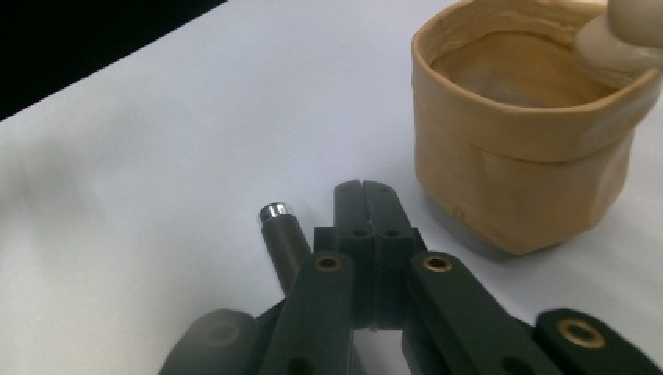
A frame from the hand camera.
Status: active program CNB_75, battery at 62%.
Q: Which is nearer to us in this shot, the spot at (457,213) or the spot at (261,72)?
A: The spot at (457,213).
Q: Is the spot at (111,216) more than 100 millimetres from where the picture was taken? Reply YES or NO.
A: YES.
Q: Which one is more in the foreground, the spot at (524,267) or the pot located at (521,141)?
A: The pot located at (521,141).
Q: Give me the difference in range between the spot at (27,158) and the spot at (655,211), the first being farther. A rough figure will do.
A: Roughly 143 millimetres.
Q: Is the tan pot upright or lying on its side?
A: Upright
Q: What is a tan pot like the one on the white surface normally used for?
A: Holding a plant
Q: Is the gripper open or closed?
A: Closed
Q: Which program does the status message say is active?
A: CNB_75
